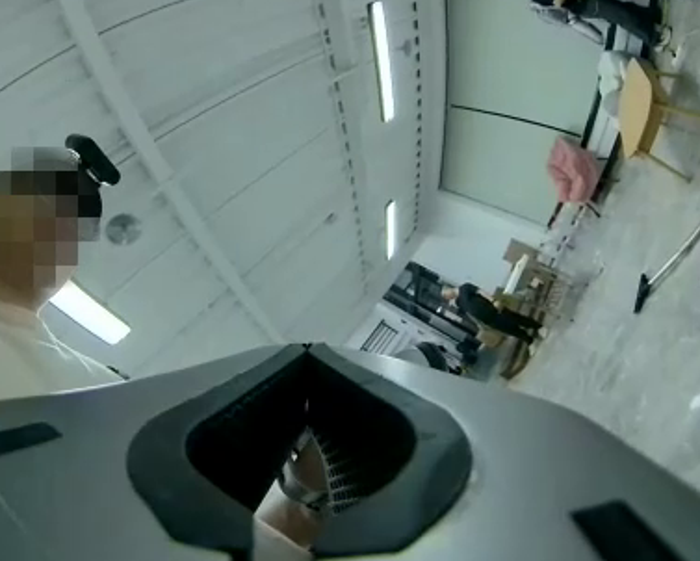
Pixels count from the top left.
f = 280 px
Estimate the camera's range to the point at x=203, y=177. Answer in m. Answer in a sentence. The z-distance from the camera to the point at x=203, y=177 is 1.76 meters.
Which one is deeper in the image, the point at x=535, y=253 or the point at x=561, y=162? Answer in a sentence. In this photo, of the point at x=561, y=162 and the point at x=535, y=253, the more distant one is the point at x=535, y=253.
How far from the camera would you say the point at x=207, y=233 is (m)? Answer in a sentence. The point at x=207, y=233 is at a depth of 1.83 meters.
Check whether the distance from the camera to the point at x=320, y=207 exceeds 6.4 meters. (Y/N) N
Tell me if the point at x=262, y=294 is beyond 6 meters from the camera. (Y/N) N
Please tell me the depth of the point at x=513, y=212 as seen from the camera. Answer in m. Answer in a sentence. Seen from the camera, the point at x=513, y=212 lies at a depth of 4.69 meters.
